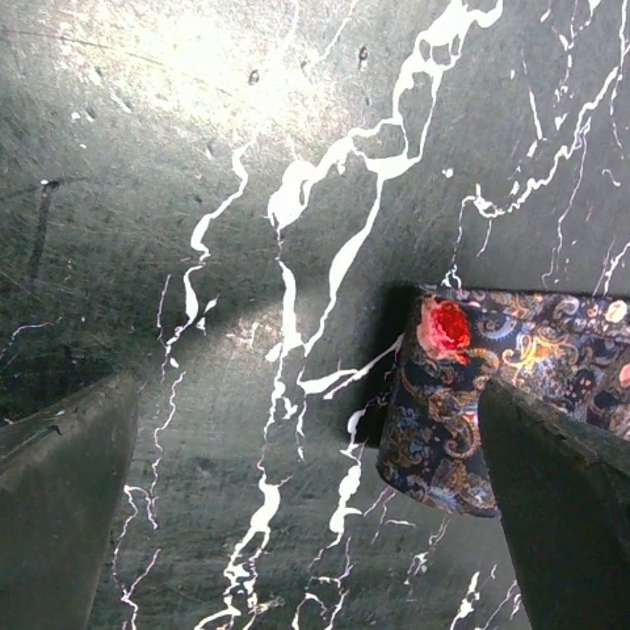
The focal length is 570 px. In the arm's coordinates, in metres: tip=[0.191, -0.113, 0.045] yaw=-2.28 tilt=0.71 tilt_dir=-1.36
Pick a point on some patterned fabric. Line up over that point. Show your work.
Patterned fabric: pixel (547, 341)
Going straight down, the gripper lands at: (258, 346)
Offset right in the image: about 0.079 m
Offset up in the image: about 0.002 m
Image right, in the arm's axes = (cos(yaw), sin(yaw)) = (cos(-2.28), sin(-2.28)) = (-0.651, -0.759)
Image up, in the arm's axes = (-sin(yaw), cos(yaw)) = (0.759, -0.651)
Move = offset right * image right + offset up * image up = 0.079 * (-0.651, -0.759) + 0.002 * (0.759, -0.651) = (-0.050, -0.061) m
Target = tip + move = (0.191, -0.113) + (-0.050, -0.061) = (0.141, -0.174) m
Length of the move = sqrt((-0.050)^2 + (-0.061)^2) = 0.079 m
Lined up before the move (within 0.02 m)? 0.079 >= 0.02, so no
